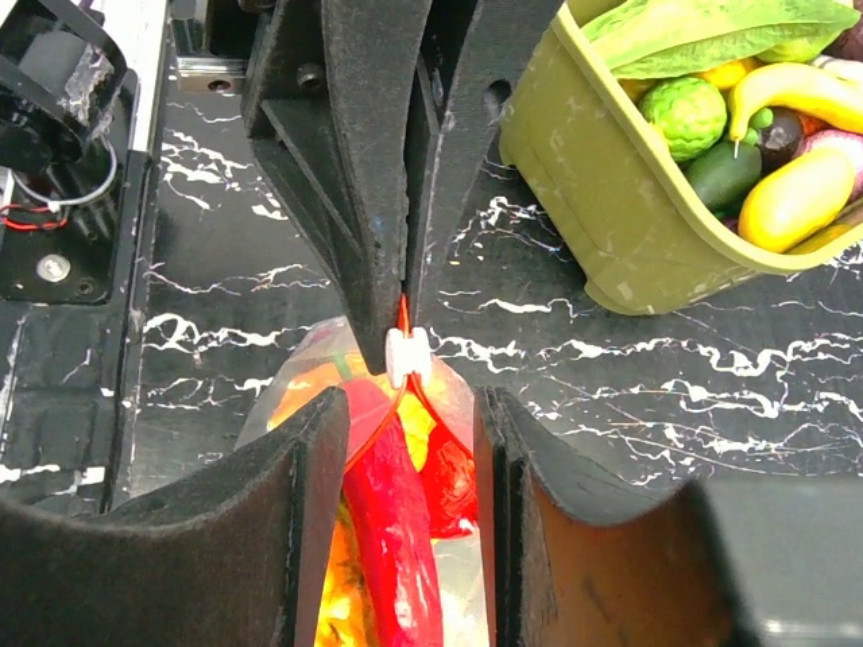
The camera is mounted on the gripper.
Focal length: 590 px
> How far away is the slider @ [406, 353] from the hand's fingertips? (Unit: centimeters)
1.1
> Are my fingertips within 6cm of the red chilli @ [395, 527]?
no
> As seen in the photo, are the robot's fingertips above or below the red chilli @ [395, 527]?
above
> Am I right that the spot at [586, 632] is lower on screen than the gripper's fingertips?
yes
